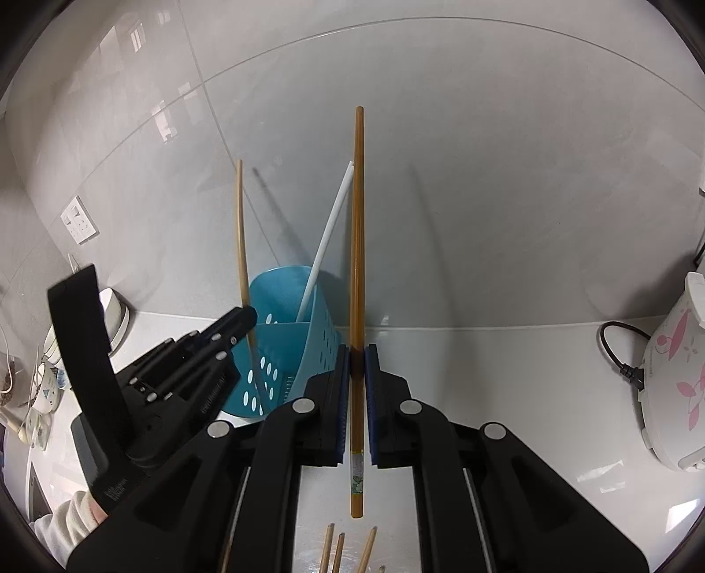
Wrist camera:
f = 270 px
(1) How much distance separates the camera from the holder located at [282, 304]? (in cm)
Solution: 29.6
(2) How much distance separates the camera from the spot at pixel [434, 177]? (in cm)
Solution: 19.3
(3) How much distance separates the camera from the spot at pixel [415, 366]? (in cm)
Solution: 30.9
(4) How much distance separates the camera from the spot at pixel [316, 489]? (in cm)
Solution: 22.7
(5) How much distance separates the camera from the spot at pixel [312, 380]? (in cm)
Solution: 9.7
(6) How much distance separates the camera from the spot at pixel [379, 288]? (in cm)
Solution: 29.7
